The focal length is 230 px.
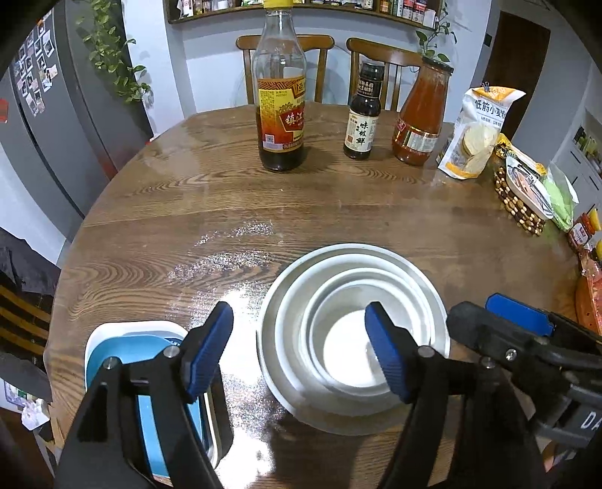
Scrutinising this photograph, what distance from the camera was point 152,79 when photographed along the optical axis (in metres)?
0.749

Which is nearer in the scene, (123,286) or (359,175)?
(123,286)

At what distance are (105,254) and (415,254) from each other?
1.312ft

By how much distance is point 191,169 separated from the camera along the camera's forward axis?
32.0 centimetres

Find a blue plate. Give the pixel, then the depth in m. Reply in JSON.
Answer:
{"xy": [124, 350], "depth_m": 0.152}

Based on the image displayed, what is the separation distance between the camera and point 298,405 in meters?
0.115

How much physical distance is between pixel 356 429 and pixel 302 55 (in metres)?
0.338

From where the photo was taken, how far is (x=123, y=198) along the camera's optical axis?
0.946 ft

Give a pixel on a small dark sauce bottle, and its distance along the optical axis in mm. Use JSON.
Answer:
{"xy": [363, 116], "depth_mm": 275}

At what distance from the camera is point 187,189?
0.294 m

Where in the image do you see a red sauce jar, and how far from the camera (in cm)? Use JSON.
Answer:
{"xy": [421, 116], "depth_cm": 26.8}

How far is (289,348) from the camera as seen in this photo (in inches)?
5.49

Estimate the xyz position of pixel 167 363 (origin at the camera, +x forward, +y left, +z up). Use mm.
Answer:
(64, 48, -42)

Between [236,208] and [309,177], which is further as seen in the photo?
[309,177]

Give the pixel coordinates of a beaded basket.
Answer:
[518,205]

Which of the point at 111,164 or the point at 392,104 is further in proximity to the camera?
the point at 392,104

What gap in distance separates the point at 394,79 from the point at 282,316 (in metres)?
1.253

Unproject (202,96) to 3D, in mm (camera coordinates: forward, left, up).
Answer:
(1047, 581, 877)

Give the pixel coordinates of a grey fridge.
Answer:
(56, 124)

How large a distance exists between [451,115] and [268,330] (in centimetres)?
177.3

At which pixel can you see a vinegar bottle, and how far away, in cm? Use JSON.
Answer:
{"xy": [280, 112], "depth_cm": 23.2}

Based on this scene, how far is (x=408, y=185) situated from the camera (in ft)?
1.027

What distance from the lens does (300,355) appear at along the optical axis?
5.46 inches
